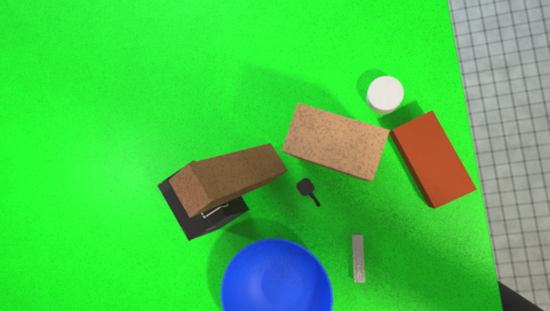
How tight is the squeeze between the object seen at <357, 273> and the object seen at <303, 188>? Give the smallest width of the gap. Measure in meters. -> 0.066
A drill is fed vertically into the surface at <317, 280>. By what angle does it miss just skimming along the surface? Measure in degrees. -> 43
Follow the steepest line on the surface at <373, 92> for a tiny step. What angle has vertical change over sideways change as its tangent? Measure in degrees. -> 0
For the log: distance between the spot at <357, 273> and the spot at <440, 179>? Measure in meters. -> 0.190
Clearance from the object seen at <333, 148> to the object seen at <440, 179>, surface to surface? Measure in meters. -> 0.023
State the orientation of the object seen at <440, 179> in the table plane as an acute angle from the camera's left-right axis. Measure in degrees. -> 64
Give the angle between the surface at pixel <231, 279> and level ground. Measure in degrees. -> 68
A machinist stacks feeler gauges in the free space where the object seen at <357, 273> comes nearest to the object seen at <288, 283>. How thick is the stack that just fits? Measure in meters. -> 0.044
